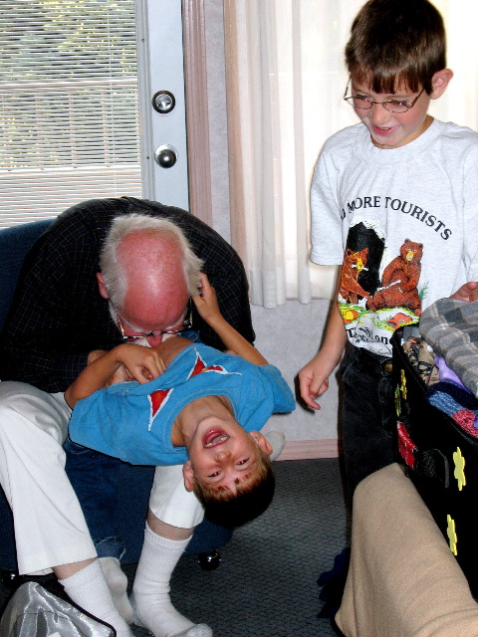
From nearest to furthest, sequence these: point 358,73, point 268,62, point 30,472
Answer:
1. point 358,73
2. point 30,472
3. point 268,62

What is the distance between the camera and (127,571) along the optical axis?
2.10 metres

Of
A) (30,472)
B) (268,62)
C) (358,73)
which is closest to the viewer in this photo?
(358,73)

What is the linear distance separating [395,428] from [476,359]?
0.35 metres

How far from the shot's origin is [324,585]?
1967mm

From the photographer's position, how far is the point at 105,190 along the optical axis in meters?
2.81

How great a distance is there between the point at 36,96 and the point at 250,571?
5.70ft

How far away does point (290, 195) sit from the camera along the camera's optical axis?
8.75ft

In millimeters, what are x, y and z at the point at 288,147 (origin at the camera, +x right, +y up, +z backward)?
(165, 571, -2621)

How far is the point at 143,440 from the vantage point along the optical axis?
1.63 m

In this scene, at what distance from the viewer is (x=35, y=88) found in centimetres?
271

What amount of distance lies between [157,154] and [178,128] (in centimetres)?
12

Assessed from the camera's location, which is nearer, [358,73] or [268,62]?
[358,73]

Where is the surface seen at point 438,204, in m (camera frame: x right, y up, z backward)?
(0.36, 0.21, -1.42)

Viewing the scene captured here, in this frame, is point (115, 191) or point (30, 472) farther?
point (115, 191)

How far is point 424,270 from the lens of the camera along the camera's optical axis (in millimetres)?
1435

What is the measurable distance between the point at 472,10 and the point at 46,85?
144cm

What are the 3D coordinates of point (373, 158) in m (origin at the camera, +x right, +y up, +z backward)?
(0.26, 0.31, -1.51)

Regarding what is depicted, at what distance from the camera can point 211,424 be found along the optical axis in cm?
154

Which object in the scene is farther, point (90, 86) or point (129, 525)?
point (90, 86)

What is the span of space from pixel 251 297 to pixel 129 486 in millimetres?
1034

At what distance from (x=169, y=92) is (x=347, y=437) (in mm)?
1549

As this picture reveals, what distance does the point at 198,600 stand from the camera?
6.40 ft
